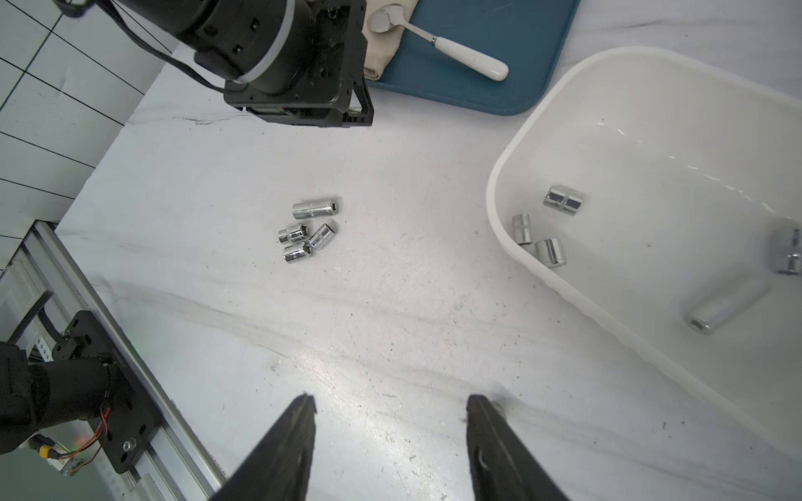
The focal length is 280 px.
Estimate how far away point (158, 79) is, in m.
0.445
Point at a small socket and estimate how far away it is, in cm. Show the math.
Location: (296, 232)
Endpoints: (278, 239), (307, 229)
Size in the image = sqrt((307 - 278)**2 + (239 - 229)**2) = 31 px
Physical size ~ 3.3 cm
Distance = focal length * physical size / size in the image = 280 * 3.3 / 31 = 29.8 cm
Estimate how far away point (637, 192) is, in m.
0.234
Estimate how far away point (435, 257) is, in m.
0.271
